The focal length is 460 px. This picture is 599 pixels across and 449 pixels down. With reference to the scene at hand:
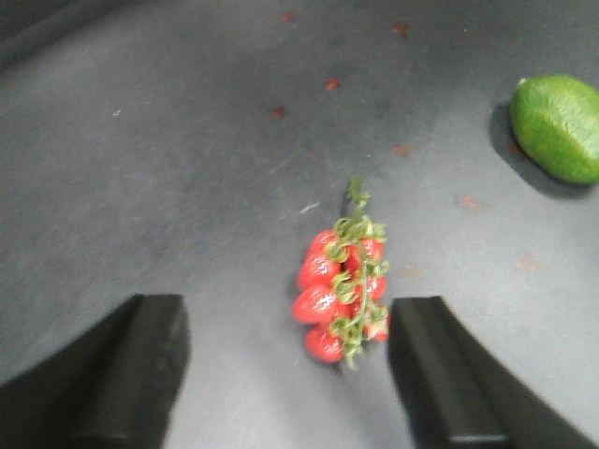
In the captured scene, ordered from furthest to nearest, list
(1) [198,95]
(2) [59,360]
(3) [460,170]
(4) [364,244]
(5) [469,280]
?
(1) [198,95] > (3) [460,170] > (5) [469,280] > (4) [364,244] > (2) [59,360]

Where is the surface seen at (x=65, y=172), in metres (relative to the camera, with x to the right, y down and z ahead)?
(-0.168, -0.024, 0.354)

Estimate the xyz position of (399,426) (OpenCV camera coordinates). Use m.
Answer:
(0.065, 0.128, 0.269)

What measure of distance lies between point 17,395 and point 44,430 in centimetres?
1.1

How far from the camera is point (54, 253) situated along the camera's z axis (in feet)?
1.083

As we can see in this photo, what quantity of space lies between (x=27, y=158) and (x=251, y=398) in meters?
0.250

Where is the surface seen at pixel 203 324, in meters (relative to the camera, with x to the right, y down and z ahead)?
(-0.054, 0.078, 0.301)

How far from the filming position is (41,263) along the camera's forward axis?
328mm

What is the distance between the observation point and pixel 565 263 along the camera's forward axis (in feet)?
0.952

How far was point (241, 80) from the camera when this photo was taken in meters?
0.368

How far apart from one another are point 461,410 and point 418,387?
0.037 feet

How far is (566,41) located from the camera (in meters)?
0.347

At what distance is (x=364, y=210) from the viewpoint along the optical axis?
0.317m

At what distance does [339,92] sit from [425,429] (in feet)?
0.988

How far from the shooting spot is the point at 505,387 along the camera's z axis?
0.260 feet

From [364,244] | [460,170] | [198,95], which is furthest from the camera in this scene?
[198,95]

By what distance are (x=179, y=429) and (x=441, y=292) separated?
7.09 inches

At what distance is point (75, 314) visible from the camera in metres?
0.312

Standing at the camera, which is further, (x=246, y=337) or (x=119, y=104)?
(x=119, y=104)

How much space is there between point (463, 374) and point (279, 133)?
27.9 centimetres

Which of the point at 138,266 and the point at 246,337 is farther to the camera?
the point at 138,266

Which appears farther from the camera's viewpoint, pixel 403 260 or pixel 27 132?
pixel 27 132

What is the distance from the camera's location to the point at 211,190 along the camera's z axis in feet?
1.100
